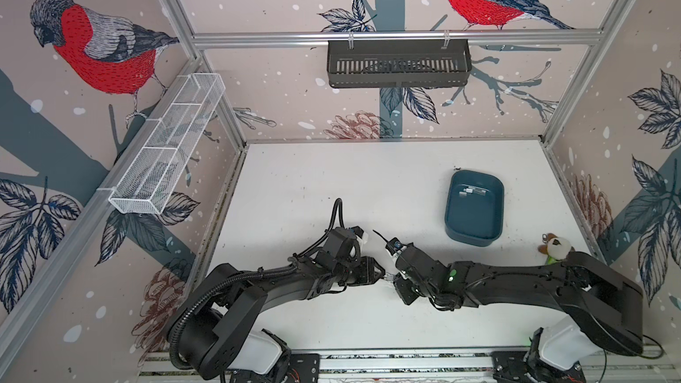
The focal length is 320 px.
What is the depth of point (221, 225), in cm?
102.0
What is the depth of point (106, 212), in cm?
62.9
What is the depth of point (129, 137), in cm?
73.9
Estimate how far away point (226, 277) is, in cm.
47.6
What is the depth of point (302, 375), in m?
0.738
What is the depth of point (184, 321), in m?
0.408
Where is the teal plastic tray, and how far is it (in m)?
(474, 203), 1.048 m
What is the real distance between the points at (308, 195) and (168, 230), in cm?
40.2
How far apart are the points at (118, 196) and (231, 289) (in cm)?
36.7
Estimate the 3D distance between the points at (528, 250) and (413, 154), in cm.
49.5
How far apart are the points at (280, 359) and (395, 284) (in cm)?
28.3
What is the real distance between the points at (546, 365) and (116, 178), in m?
0.945
